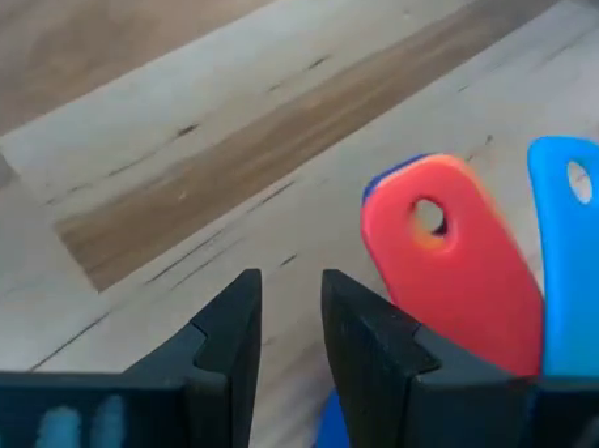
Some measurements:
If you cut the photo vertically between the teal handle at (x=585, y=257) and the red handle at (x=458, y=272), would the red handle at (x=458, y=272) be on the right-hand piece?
No.
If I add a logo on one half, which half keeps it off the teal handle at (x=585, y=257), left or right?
Left.
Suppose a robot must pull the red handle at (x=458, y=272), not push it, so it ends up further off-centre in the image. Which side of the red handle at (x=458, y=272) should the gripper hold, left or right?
Right.
